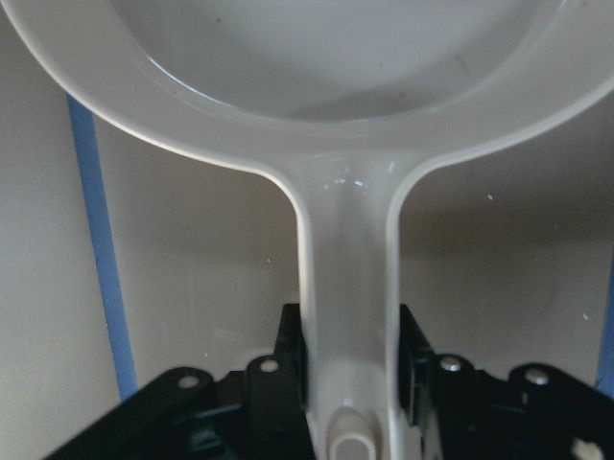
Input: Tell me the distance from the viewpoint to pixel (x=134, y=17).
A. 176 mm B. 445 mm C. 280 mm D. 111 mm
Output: A.
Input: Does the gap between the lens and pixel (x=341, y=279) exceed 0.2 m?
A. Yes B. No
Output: B.
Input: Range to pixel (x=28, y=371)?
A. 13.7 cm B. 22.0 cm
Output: B.
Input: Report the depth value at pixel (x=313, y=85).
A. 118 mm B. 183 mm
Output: B.
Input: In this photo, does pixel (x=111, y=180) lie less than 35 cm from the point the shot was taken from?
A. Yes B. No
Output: A.
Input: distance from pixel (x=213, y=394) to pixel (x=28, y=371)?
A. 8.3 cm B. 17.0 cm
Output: B.
